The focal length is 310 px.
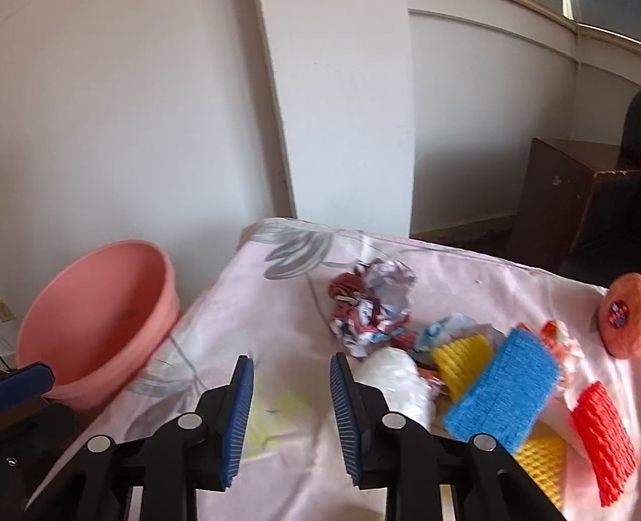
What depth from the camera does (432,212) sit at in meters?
1.042

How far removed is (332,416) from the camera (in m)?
0.199

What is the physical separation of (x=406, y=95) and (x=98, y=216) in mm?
739

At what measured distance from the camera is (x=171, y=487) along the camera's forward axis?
0.153 ft

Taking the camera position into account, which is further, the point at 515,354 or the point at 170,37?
the point at 170,37

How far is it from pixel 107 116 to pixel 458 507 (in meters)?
0.738

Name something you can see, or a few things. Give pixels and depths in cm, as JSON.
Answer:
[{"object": "pink floral cloth", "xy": [290, 505], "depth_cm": 14.8}]

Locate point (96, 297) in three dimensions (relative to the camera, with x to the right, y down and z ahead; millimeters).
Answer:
(-314, 48, 348)

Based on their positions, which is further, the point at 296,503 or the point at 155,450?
the point at 296,503

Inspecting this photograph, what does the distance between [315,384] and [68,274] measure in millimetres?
351

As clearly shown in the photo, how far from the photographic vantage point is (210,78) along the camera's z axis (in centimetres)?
51.6

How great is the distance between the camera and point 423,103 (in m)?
0.786

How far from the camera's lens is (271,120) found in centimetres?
60.9

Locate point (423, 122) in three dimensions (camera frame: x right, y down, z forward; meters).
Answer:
(0.313, -0.414, 0.822)

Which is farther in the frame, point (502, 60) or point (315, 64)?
point (502, 60)

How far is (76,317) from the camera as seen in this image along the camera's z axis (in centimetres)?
32.4

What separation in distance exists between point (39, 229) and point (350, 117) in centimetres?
79.2

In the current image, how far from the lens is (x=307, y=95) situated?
0.496 metres
